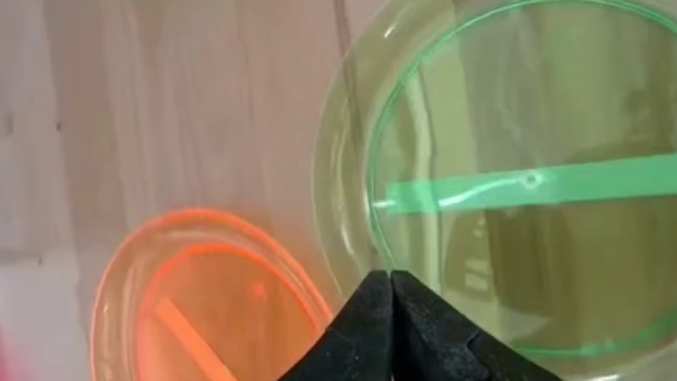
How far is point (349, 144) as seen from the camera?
7.80 inches

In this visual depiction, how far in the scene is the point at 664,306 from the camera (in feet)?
0.477

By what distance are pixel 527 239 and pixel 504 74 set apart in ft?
0.197

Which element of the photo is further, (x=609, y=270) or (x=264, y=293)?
(x=264, y=293)

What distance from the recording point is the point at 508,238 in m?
0.168

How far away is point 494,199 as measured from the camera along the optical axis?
171 millimetres

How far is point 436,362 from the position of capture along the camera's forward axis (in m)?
0.066

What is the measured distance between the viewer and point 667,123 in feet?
0.477

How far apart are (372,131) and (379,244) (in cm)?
4.6

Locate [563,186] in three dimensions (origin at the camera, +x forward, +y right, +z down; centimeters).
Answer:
(16.0, 7.8, -0.1)

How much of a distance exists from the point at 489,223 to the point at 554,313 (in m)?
0.039

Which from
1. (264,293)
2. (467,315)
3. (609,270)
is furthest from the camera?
(264,293)

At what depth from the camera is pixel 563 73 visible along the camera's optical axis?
0.525ft

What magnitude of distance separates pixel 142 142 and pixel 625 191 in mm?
227

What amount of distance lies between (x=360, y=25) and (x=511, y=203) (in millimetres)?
94

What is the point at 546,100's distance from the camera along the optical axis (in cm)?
16.2

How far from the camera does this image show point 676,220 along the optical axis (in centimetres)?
14.4

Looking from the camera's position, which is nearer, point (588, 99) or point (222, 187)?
point (588, 99)

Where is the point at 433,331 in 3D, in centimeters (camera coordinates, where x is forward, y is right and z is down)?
(7.2, 1.5, 2.2)

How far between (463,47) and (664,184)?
0.083m

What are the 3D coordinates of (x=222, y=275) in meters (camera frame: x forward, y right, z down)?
(0.228, -0.057, 0.042)

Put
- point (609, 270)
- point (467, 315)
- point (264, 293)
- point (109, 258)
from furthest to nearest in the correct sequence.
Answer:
point (109, 258)
point (264, 293)
point (467, 315)
point (609, 270)

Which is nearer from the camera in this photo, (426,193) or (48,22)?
(426,193)
